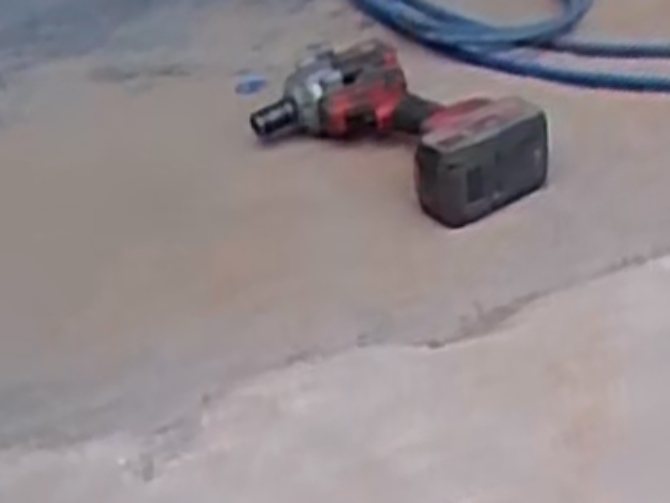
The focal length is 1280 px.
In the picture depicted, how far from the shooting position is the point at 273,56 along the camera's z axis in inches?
53.34

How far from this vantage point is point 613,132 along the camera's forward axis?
1.156 metres

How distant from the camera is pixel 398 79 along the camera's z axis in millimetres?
1238

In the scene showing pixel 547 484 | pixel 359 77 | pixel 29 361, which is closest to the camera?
pixel 547 484

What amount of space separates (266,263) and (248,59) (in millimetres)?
341

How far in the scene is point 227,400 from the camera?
938 millimetres

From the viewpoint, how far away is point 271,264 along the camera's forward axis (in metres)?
1.085

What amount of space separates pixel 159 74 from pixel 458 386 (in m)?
0.572

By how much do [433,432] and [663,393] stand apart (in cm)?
17.6

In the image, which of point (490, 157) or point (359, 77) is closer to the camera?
point (490, 157)

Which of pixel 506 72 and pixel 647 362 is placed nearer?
pixel 647 362

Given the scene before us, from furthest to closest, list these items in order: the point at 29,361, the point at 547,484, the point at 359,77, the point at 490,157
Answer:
the point at 359,77 → the point at 490,157 → the point at 29,361 → the point at 547,484

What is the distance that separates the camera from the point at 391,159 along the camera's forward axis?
1170mm

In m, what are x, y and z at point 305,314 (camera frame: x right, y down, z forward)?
(-0.023, 0.051, 1.018)

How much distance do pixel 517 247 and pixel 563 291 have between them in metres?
0.067

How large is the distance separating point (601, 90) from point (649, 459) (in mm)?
464

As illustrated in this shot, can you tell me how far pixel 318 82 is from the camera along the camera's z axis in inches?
48.47

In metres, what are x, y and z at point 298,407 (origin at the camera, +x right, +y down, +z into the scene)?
(-0.027, 0.115, 0.937)

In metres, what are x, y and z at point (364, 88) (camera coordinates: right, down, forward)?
(0.028, -0.155, 1.227)

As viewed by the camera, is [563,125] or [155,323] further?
[563,125]

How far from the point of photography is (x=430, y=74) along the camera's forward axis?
124.4cm

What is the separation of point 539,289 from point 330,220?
0.219 m

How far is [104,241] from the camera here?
111.4 cm
